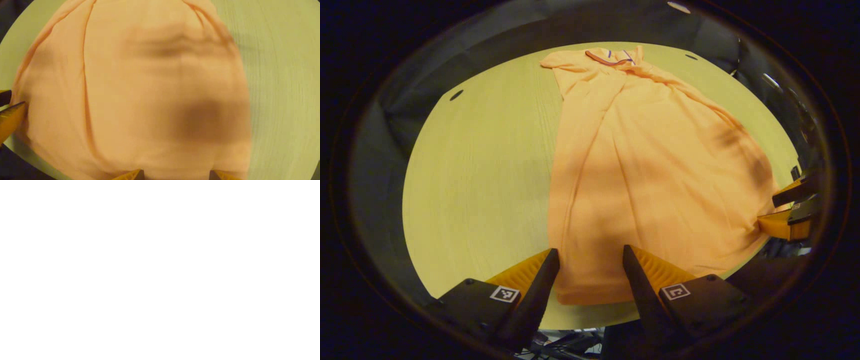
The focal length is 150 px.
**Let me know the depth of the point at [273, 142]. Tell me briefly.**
The depth is 10.4 centimetres.

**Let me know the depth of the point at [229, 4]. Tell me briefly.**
The depth is 14.4 centimetres.

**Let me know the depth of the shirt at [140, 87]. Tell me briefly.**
The depth is 12.9 centimetres.

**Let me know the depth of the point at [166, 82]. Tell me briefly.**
The depth is 12.7 centimetres.

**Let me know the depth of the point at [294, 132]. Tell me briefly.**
The depth is 10.1 centimetres.

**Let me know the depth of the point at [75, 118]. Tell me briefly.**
The depth is 12.9 centimetres.

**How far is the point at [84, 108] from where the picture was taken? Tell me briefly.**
I'd estimate 13.1 centimetres.

